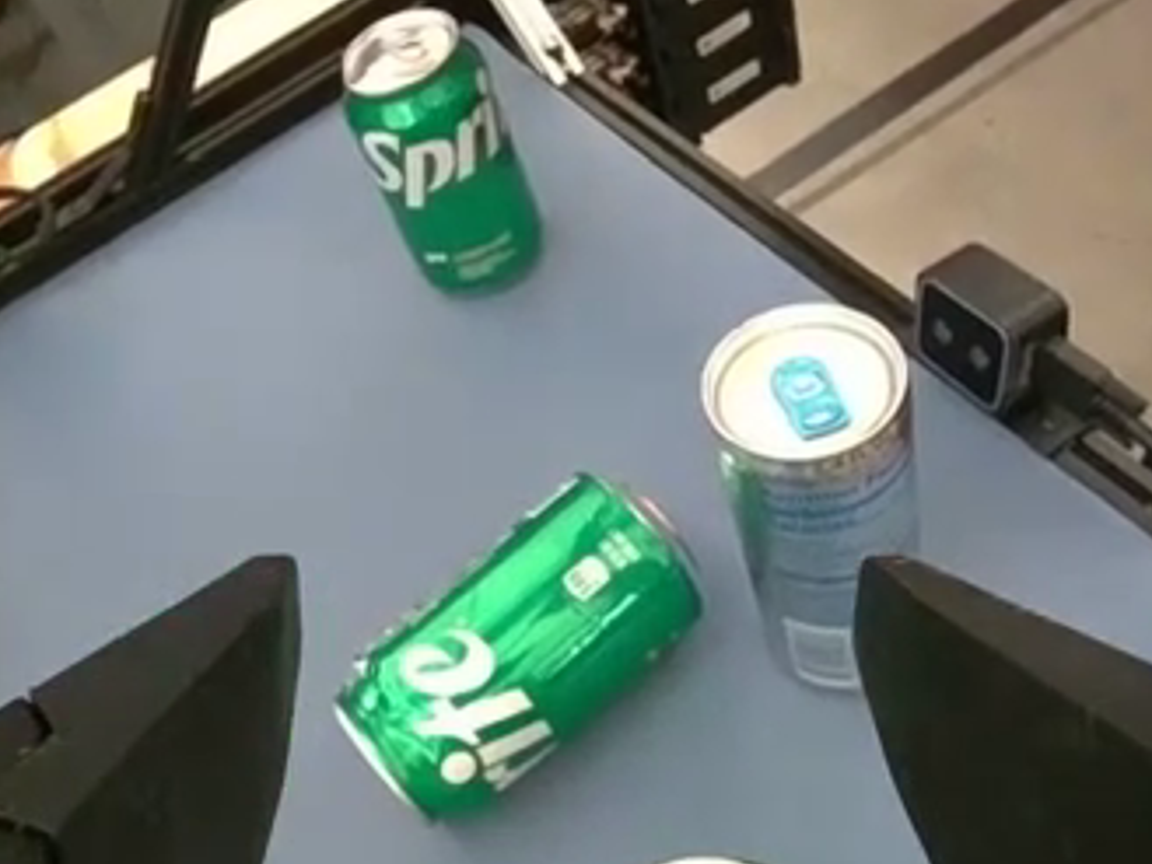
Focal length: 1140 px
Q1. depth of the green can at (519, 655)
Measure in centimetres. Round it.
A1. Somewhere near 36 centimetres.

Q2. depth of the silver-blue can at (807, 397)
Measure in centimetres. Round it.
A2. Somewhere near 30 centimetres.

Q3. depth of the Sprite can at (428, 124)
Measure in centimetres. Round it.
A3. Somewhere near 48 centimetres.

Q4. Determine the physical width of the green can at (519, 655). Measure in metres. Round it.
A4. Around 0.06 metres, I'd say.

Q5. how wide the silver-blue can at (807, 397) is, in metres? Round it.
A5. I'd put it at 0.05 metres.

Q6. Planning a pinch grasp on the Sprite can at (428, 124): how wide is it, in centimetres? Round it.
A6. Probably around 6 centimetres.

